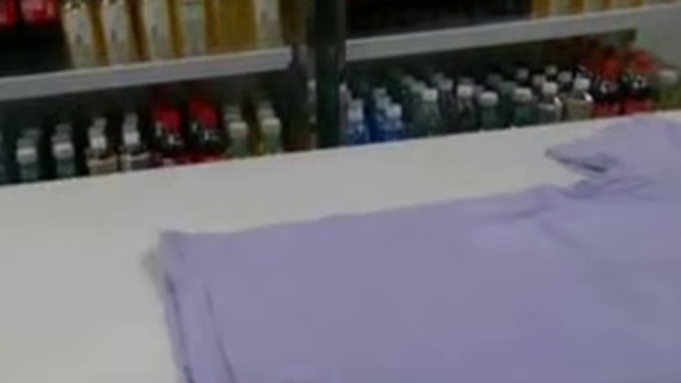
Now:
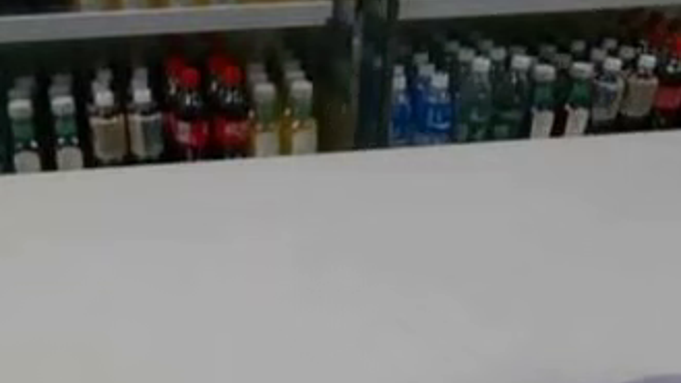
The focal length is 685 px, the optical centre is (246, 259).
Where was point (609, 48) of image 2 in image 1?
[549, 74]
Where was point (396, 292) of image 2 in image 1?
[252, 241]
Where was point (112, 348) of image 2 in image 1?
[61, 280]
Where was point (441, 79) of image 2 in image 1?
[395, 110]
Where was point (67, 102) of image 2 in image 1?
[67, 147]
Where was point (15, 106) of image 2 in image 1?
[22, 153]
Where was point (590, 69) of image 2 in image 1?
[530, 93]
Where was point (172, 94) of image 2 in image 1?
[158, 135]
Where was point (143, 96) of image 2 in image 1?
[133, 138]
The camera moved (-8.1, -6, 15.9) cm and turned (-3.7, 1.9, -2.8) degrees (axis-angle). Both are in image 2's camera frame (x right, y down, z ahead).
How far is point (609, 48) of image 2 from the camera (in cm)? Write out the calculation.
Same point in image 1: (549, 74)
Lens distortion: small
Corrected for the turn = (549, 74) rotated by (3.7, -1.9, 2.8) degrees = (537, 43)
Parallax in x = 537 - 609 = -72 px
Pixels from centre = 537 - 246 = 291 px
Depth = (focal length * move right - pixels from centre * move ahead) / parallax = (685 * (-8.1) - 291 * 15.9) / (-72) = (-5548.5 - 4626.9) / (-72) = -10175.4 / (-72) = 141.3 cm
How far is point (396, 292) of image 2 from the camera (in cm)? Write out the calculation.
Same point in image 1: (252, 241)
Lens distortion: small
Corrected for the turn = (252, 241) rotated by (3.7, -1.9, 2.8) degrees = (231, 196)
Parallax in x = 231 - 396 = -165 px
Pixels from centre = 231 - 246 = -15 px
Depth = (focal length * move right - pixels from centre * move ahead) / parallax = (685 * (-8.1) - (-15) * 15.9) / (-165) = (-5548.5 - (-238.5)) / (-165) = -5310 / (-165) = 32.2 cm
